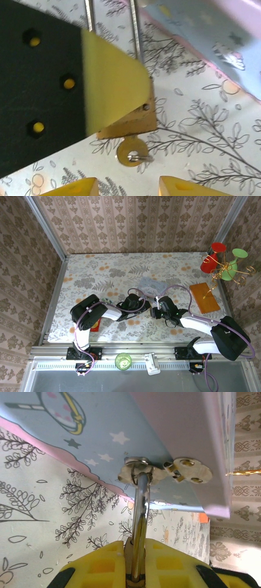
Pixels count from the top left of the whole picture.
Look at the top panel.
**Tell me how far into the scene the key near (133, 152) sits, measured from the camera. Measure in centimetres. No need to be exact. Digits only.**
13

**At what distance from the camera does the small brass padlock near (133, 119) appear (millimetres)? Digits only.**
103

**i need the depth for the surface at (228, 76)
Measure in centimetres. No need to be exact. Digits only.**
12

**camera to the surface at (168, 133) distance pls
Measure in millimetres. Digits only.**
129

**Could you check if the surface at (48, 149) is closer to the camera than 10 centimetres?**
yes

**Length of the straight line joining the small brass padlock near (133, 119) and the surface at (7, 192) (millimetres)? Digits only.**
111

